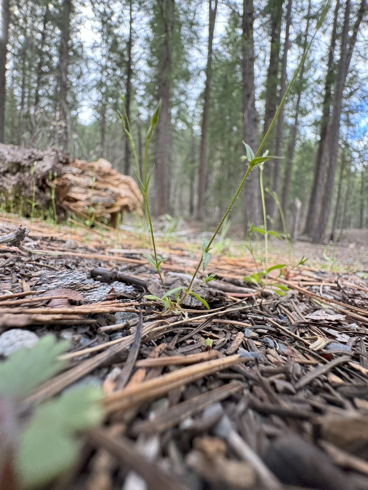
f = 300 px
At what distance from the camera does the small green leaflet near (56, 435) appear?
56 mm
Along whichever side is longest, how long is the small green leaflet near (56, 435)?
23 mm
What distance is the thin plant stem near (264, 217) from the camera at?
183 mm
